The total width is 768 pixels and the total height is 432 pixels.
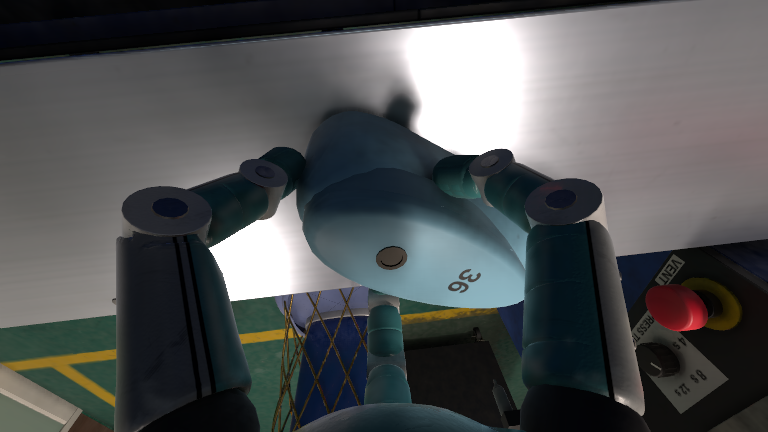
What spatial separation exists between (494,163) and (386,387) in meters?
0.096

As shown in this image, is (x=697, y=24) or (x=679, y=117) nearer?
(x=697, y=24)

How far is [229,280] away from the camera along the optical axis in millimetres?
218

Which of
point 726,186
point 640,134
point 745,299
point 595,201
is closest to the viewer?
point 595,201

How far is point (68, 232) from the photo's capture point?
0.181 metres

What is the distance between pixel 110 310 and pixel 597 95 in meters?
0.388

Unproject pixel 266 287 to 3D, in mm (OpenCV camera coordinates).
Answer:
(-98, 59, 226)

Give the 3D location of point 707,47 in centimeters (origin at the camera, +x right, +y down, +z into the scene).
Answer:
(17.6, -9.2, 14.8)

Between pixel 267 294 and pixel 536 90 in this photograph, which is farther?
pixel 267 294

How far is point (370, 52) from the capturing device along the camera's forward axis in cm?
13.7

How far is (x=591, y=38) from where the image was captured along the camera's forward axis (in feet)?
0.463

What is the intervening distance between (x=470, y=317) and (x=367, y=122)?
1.775m

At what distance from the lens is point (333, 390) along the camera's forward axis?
960 millimetres

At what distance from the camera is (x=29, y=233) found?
0.179 meters

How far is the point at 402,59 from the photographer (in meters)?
0.140

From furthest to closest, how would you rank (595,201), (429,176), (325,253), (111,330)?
(111,330), (429,176), (325,253), (595,201)

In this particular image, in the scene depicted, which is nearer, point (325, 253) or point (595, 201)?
point (595, 201)

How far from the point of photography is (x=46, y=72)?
0.130 metres

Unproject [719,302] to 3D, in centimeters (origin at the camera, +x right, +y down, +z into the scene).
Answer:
(30.3, 7.8, 24.5)

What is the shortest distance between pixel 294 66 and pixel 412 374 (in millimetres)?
1731

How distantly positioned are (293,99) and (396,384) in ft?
0.479

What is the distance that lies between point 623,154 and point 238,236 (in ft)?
0.886

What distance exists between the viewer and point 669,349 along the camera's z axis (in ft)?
0.972
